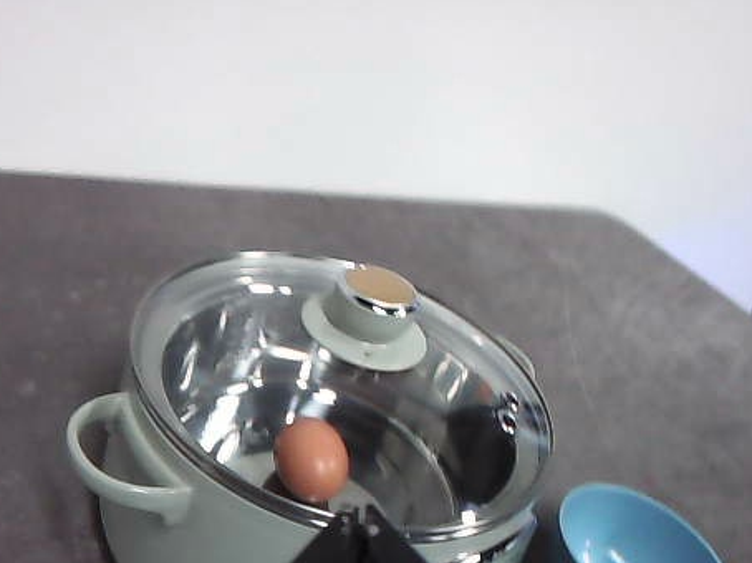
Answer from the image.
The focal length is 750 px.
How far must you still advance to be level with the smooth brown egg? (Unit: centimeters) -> The axial distance from the jaws to the smooth brown egg is 27.6 centimeters.
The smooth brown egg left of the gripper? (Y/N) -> Y
